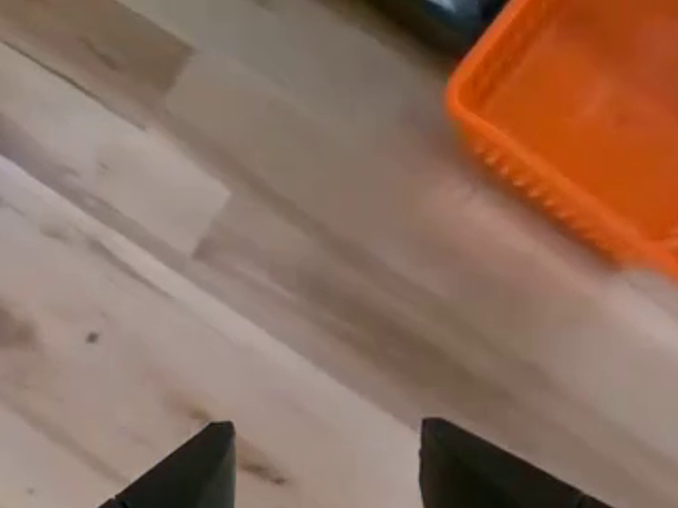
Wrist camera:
What's the lateral misalignment of the orange tray seen at [667, 110] relative to the jaws, in meters? A rough figure will do. Just the number. Count right as positive.
Answer: 0.15
For the gripper to line up with the orange tray seen at [667, 110], what vertical move in the end effector's frame is needed, in meters? A rough figure will do. Just the number. Count down as positive.
Answer: -0.06
Estimate depth: the orange tray seen at [667, 110]. [meters] A rough figure will do. Just the number.
Answer: 0.25
